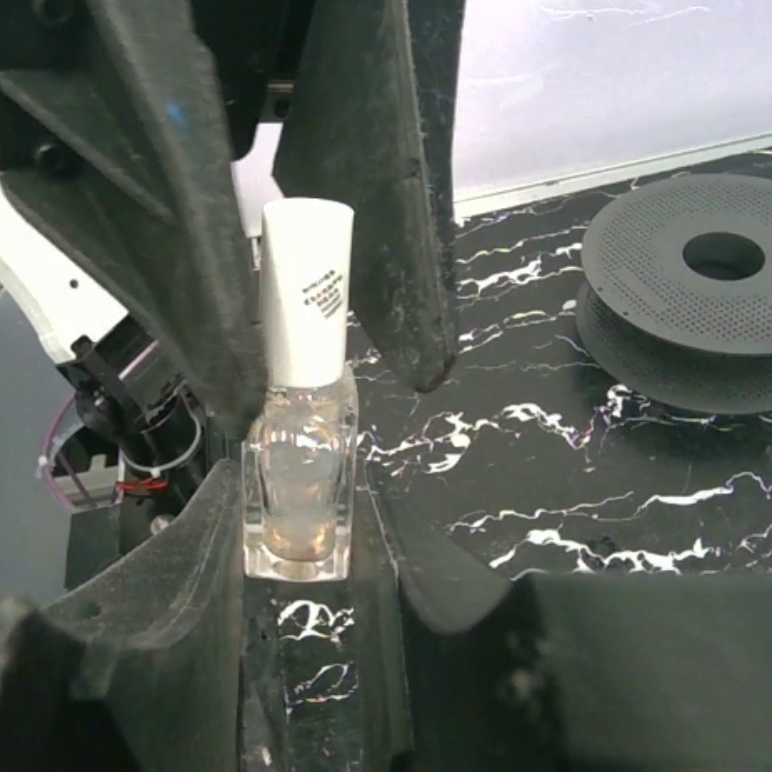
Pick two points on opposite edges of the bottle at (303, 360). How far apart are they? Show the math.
True size ~ 6.7 cm
Endpoints: (291, 579), (312, 199)
Size in the image = sqrt((312 - 291)**2 + (579 - 199)**2) = 381 px
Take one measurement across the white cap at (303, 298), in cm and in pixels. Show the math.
True size ~ 3.2 cm
Endpoints: (298, 388), (309, 198)
Size in the image = sqrt((309 - 298)**2 + (388 - 198)**2) = 190 px
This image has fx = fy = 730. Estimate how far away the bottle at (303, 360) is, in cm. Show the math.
Distance from the camera = focal length * true size / size in the image = 730 * 6.7 / 381 = 12.8 cm
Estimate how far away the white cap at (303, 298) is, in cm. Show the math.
Distance from the camera = focal length * true size / size in the image = 730 * 3.2 / 190 = 12.3 cm
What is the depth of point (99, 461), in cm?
59.6
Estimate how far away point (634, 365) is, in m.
0.547
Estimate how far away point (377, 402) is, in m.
0.587
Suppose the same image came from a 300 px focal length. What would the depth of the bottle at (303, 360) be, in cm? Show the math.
Distance from the camera = focal length * true size / size in the image = 300 * 6.7 / 381 = 5.3 cm
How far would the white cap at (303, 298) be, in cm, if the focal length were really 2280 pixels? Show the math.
Distance from the camera = focal length * true size / size in the image = 2280 * 3.2 / 190 = 38.4 cm
